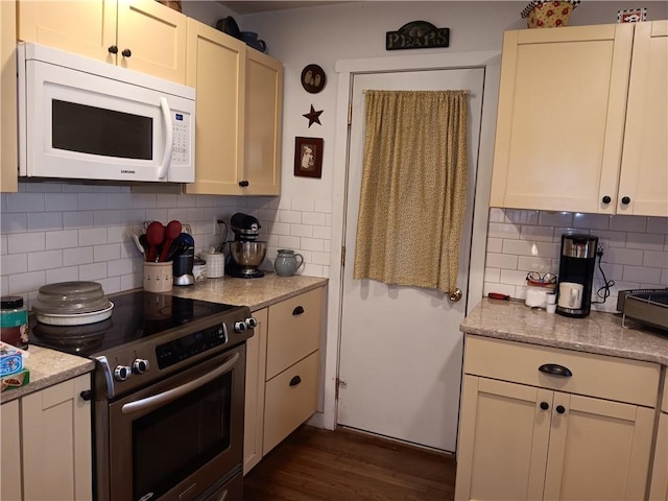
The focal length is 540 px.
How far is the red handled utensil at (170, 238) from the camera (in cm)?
254.1
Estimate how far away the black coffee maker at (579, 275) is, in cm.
243.8
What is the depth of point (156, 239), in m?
2.510
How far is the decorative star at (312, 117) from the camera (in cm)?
313.5
